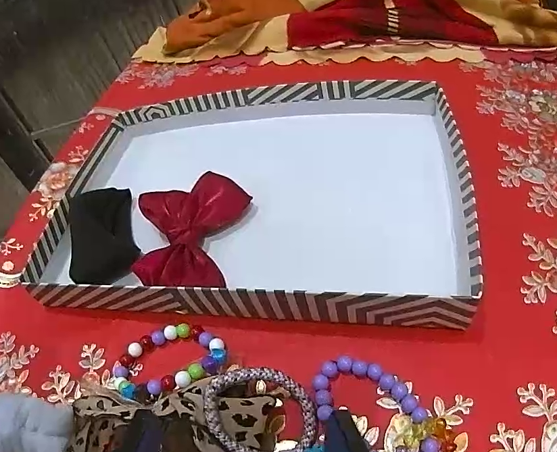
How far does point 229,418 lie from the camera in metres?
0.197

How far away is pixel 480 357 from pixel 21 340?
342 millimetres

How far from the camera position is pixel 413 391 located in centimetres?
21.1

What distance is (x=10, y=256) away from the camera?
35.3cm

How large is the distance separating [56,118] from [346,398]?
1.162 m

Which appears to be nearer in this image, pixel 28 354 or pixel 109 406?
pixel 109 406

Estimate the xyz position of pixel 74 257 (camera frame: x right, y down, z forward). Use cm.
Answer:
(-15.2, 1.9, 28.6)

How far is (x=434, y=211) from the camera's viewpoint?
289mm

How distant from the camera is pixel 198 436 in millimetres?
194

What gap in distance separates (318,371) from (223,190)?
0.509 feet

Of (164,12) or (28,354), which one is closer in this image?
(28,354)

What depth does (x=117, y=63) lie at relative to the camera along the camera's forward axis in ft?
2.980

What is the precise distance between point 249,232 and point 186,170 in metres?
0.109

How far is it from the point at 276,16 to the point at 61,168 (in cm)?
35.2

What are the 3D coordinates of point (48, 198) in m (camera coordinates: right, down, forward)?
(-0.246, -0.039, 0.403)

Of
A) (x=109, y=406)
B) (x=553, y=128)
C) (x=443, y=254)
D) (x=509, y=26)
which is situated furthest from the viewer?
(x=509, y=26)

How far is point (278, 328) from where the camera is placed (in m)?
0.253

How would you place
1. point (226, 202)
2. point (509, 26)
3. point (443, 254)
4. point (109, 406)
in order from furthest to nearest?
point (509, 26) → point (226, 202) → point (443, 254) → point (109, 406)

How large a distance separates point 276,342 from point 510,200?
21.1cm

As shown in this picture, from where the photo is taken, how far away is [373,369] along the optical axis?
0.709 ft

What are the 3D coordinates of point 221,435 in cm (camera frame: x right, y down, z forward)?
(-2.8, 10.4, 18.8)

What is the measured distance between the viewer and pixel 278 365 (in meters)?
0.236

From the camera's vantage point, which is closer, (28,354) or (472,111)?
(28,354)
